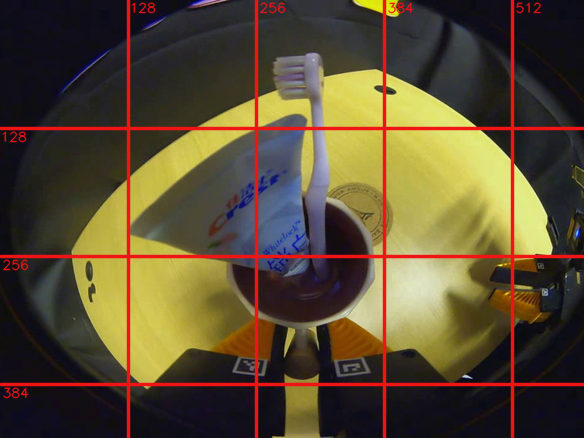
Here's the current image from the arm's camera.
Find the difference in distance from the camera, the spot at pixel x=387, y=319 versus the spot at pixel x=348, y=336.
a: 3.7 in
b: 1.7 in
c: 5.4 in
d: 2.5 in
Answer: a
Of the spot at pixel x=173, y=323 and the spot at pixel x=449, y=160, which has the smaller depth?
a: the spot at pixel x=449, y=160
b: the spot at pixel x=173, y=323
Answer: b
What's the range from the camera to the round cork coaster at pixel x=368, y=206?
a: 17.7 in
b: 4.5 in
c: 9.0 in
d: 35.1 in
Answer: c
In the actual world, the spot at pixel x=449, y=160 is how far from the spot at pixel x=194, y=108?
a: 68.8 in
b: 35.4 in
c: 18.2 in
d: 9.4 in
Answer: c
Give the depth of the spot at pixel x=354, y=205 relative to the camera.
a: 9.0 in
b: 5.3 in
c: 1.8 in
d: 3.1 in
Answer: a
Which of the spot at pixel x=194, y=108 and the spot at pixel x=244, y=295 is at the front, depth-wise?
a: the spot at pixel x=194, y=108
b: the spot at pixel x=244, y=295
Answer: b
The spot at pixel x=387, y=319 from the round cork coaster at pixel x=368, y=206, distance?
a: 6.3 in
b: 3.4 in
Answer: a
